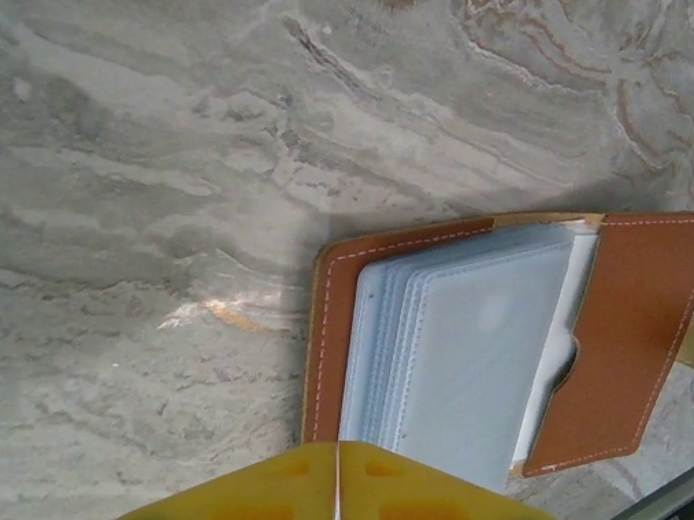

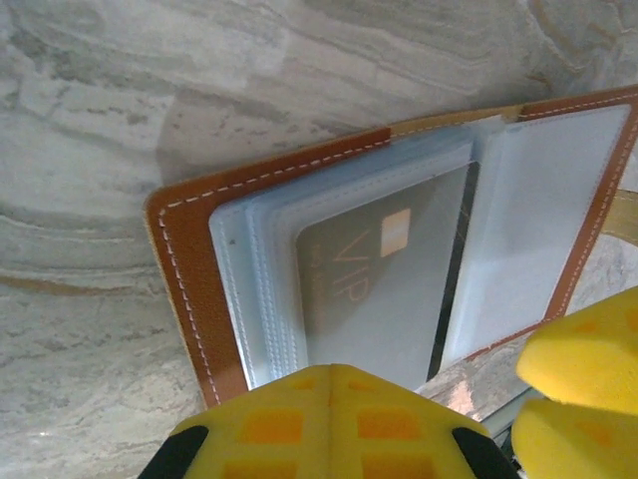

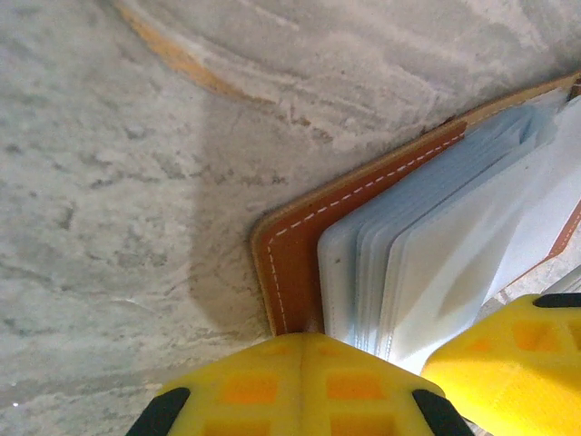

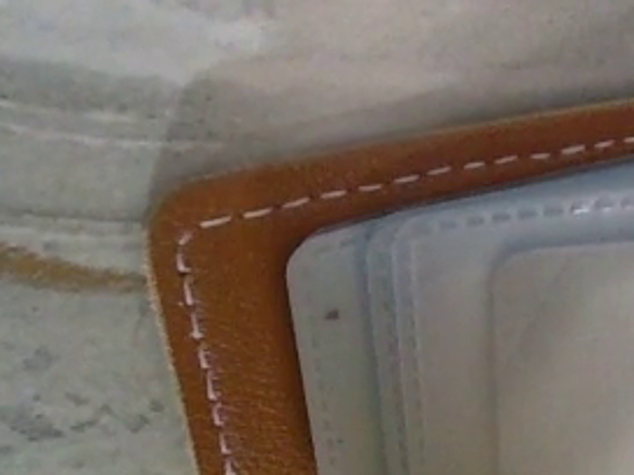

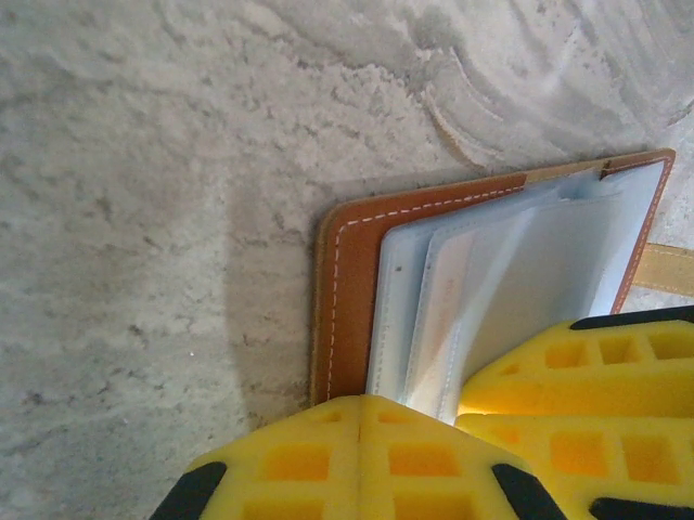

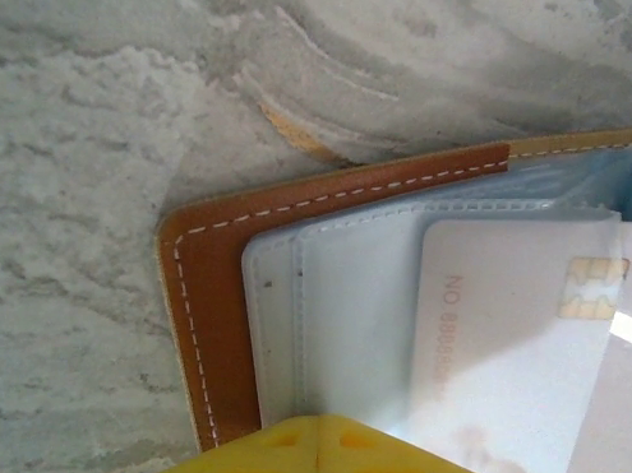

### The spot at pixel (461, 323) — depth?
approximately 8.3 cm

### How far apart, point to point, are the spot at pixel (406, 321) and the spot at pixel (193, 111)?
approximately 4.8 cm

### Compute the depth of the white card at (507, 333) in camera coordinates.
approximately 8.3 cm

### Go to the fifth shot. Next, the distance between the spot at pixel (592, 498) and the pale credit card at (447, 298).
approximately 4.5 cm

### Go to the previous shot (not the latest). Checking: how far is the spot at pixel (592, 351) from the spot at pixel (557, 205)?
approximately 4.0 cm

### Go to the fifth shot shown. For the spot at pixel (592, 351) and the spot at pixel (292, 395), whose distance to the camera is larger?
the spot at pixel (592, 351)

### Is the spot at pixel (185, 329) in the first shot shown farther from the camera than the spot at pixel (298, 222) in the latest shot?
yep

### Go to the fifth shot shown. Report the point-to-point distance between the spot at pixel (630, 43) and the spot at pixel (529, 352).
approximately 9.0 cm

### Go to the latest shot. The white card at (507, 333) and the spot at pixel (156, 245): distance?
approximately 5.8 cm

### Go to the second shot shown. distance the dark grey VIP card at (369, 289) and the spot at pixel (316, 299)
approximately 1.6 cm

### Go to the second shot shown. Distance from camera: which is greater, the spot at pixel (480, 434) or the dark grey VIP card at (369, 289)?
the dark grey VIP card at (369, 289)

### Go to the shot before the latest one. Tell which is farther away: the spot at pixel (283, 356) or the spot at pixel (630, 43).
the spot at pixel (630, 43)

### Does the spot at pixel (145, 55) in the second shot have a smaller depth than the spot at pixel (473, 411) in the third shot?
yep

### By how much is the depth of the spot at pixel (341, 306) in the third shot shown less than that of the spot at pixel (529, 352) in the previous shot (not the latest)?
3.6 cm

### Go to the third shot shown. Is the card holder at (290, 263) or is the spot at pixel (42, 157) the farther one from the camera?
the card holder at (290, 263)

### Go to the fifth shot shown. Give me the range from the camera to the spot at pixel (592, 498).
approximately 7.5 cm

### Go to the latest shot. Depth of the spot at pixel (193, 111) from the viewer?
approximately 6.1 cm

